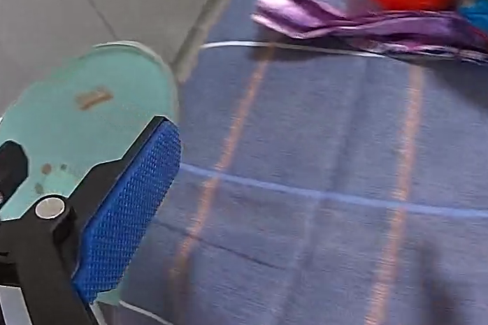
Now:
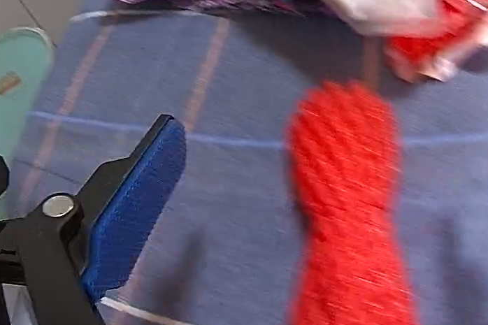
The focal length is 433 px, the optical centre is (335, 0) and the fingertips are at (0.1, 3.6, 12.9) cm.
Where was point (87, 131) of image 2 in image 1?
[261, 196]
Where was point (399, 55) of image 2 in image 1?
out of view
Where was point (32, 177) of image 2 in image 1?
[187, 247]
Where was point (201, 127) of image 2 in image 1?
[417, 195]
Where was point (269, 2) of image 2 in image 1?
[484, 55]
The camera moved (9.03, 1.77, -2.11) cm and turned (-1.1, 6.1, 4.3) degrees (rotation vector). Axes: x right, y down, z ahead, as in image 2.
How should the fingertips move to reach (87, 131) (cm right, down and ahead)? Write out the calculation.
Match in image 1: (261, 196)
Lens distortion: too large to triangulate
Depth: about 20.3 cm
Right of the camera: about -13.7 cm
Down from the camera: about 7.3 cm
From the fingertips = (right, down, depth) - fingertips = (-13.7, 7.3, 20.3) - (0.1, 3.6, 12.9) = (-13.8, 3.7, 7.4) cm
Between the fingers? no
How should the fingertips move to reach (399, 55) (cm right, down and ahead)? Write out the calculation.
Match in image 1: out of view, so can't triangulate
Depth: about 19.6 cm
Right of the camera = (x - centre x) * depth / focal length = (399 - 335) * 19.6 / 433 = 2.9 cm
Down from the camera = (y - centre y) * depth / focal length = (55 - 0) * 19.6 / 433 = 2.5 cm
From the fingertips = (right, down, depth) - fingertips = (2.9, 2.5, 19.6) - (0.1, 3.6, 12.9) = (2.8, -1.1, 6.7) cm
Between the fingers? no
